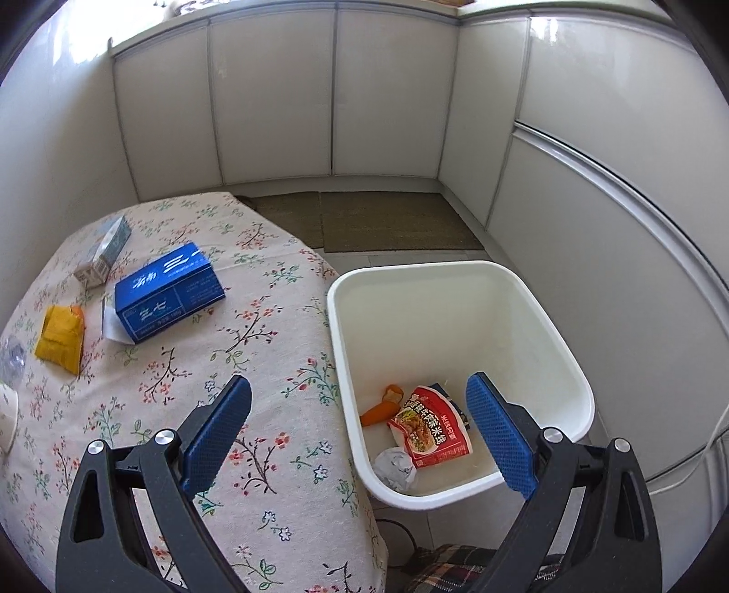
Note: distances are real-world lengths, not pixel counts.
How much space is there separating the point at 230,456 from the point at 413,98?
3.295 feet

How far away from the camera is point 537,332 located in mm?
255

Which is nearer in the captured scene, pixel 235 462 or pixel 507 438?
pixel 507 438

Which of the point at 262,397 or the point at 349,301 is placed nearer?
the point at 262,397

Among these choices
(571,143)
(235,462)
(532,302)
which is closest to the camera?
(235,462)

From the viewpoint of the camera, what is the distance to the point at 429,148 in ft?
2.894

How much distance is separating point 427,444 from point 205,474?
0.348m

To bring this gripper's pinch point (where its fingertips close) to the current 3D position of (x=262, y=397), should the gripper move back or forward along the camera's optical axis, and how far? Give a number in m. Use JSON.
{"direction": "forward", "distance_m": 0.054}

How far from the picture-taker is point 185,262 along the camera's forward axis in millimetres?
227

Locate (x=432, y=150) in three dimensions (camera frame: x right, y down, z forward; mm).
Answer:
(267, -545, 886)

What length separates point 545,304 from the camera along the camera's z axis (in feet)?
1.624

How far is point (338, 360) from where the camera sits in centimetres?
20.4

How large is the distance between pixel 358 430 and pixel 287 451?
4.8 centimetres

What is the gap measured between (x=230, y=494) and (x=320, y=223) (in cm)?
79.4

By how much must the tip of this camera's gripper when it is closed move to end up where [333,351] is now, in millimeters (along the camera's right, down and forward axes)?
(-21, 3, 92)

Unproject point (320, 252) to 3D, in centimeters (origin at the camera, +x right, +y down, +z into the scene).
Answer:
(-10.1, -13.1, 73.4)

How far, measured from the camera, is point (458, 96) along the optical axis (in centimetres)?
69.4

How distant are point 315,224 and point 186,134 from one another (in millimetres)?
583

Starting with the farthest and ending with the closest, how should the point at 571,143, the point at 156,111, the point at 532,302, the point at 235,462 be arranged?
the point at 156,111, the point at 571,143, the point at 532,302, the point at 235,462

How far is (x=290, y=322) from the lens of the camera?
0.230 meters

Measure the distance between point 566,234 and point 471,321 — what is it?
29.9 cm

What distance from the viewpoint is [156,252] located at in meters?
0.295

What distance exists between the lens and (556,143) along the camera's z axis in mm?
376

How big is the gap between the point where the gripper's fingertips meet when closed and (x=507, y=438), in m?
0.074

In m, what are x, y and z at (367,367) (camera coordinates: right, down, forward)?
(0.012, 0.087, 0.366)

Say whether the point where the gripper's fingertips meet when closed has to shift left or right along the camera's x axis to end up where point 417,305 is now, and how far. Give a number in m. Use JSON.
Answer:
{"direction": "right", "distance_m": 0.065}
